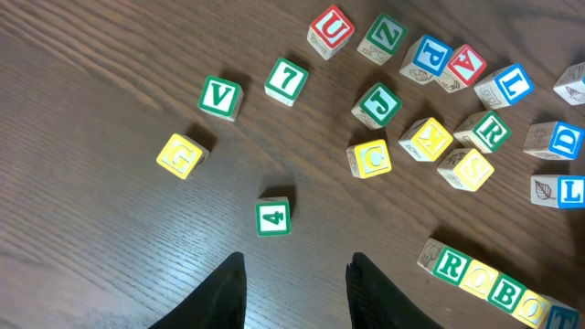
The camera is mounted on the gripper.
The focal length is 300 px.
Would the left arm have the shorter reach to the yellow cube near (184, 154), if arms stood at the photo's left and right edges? yes
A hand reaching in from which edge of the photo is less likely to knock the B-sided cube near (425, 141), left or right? left
